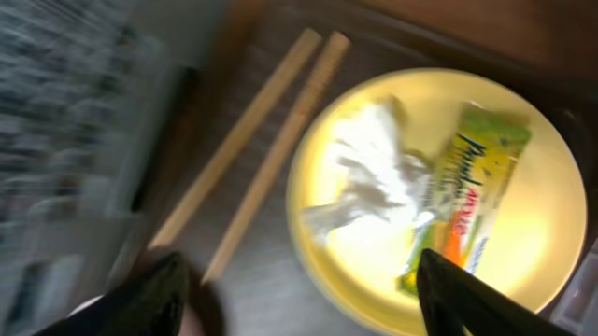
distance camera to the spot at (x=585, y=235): 19 centimeters
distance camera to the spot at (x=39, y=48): 18 centimeters
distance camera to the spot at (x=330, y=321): 24 centimeters
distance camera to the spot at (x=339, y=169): 24 centimeters
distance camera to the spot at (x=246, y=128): 27 centimeters
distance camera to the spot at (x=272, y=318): 25 centimeters
